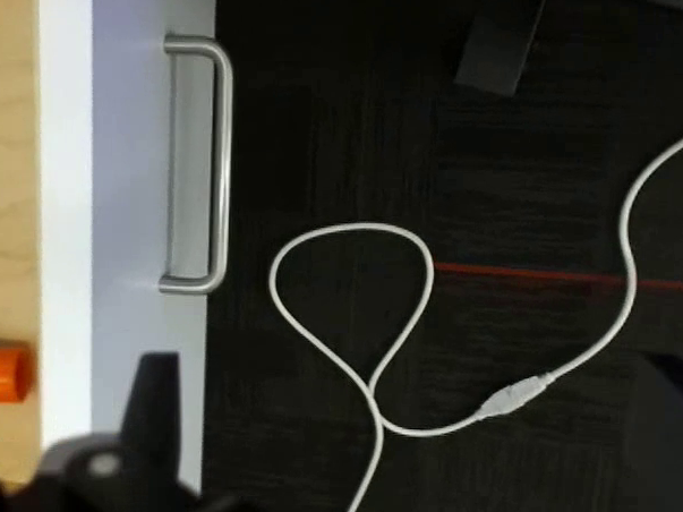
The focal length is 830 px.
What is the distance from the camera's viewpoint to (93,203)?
0.919ft

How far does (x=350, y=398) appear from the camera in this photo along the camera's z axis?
1.06m

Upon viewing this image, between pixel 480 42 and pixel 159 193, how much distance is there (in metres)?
0.70

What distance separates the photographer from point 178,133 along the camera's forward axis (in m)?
0.36

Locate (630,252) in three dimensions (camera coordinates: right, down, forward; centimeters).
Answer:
(32.8, -0.3, 100.2)

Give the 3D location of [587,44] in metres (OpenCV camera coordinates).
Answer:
(0.269, -0.234, 0.973)

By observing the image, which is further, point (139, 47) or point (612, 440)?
point (612, 440)

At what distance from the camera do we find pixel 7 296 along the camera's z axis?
38.1 centimetres

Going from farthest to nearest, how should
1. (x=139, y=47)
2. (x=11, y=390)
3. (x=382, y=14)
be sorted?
(x=382, y=14), (x=11, y=390), (x=139, y=47)

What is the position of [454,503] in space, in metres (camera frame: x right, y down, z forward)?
(0.143, 0.318, 1.075)

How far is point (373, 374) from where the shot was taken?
1055 millimetres

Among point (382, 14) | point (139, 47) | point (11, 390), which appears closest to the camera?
point (139, 47)

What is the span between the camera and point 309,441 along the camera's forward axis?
1.08 metres

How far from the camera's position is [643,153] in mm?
986

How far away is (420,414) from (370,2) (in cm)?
50.3

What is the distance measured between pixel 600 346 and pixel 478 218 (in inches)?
8.22

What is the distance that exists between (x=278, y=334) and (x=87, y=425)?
2.520 ft

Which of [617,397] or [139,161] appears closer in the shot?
[139,161]

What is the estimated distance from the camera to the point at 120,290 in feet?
1.02

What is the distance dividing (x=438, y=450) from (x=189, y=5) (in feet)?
2.64

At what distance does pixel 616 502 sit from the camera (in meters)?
1.05

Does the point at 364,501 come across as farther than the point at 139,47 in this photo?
Yes

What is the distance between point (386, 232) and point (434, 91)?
0.17 m
